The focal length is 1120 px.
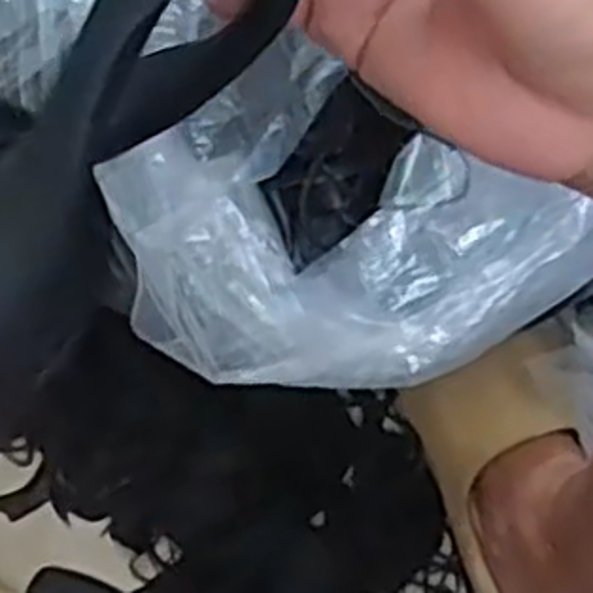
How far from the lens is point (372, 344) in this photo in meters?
0.532

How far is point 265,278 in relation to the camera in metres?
0.535

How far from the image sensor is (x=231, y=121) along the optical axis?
0.518 m

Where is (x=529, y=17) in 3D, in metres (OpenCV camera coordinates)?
(0.048, -0.057, 0.230)

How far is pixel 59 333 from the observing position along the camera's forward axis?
732mm

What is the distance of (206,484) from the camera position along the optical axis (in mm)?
764

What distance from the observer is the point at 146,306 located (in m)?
0.470

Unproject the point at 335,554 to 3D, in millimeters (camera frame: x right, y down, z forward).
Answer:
(25, 171, 790)

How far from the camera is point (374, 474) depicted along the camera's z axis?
2.601 feet

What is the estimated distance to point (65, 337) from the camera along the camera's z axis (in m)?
0.733

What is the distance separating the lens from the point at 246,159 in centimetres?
52.3

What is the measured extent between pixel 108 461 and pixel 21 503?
0.250 ft

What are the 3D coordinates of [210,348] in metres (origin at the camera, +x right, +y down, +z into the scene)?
(-0.037, 0.021, 0.485)

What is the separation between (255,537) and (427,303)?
0.299 meters

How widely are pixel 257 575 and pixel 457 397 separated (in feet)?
0.598
